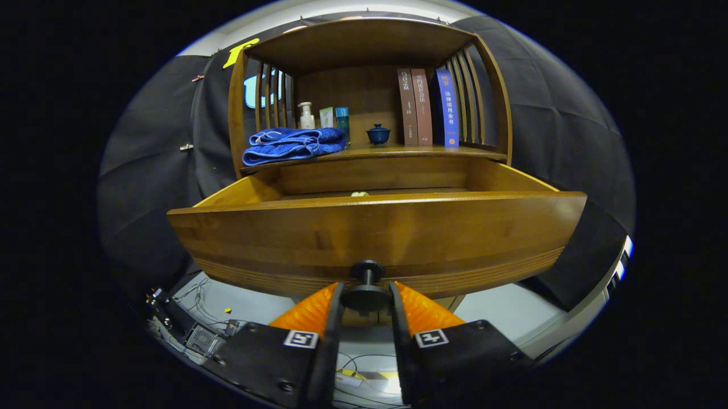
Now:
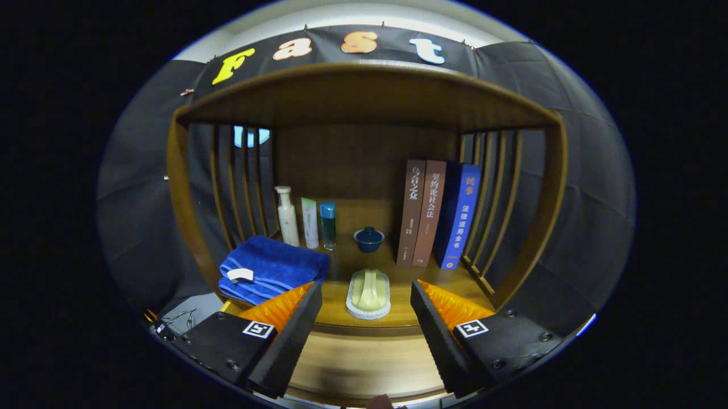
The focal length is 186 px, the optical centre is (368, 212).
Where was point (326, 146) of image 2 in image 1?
[336, 80]
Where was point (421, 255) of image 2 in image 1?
[425, 134]
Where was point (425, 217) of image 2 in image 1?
[419, 101]
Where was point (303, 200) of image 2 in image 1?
[321, 110]
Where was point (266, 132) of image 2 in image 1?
[289, 77]
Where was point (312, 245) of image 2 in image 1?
hidden
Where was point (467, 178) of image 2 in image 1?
[442, 76]
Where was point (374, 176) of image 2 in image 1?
[376, 96]
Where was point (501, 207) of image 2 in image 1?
[472, 89]
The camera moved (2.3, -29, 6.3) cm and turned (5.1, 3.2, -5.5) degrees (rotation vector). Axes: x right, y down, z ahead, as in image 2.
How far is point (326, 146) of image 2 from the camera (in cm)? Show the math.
In image 1: (336, 80)
Lens distortion: too large to triangulate
Estimated depth ≈ 46.5 cm
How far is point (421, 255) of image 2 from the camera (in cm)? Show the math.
In image 1: (425, 134)
Lens distortion: too large to triangulate
Estimated depth ≈ 39.8 cm
